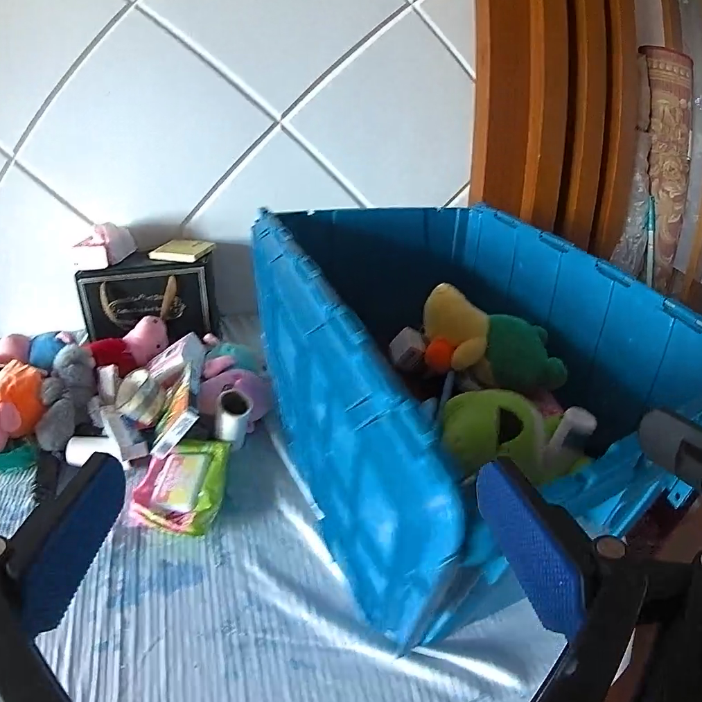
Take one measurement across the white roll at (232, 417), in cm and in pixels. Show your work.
True size: about 7.3 cm
Edge pixels: (227, 441), (238, 389)
Size in pixels = sqrt((238 - 227)^2 + (441 - 389)^2) = 53 px
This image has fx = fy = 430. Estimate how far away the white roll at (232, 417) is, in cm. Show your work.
Depth = focal length * true size / size in pixels = 430 * 7.3 / 53 = 59.2 cm
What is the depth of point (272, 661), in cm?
33.1
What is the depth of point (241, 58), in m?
0.73
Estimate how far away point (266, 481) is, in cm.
55.2
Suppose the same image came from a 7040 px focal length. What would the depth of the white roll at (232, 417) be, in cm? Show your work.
Depth = focal length * true size / size in pixels = 7040 * 7.3 / 53 = 969.7 cm
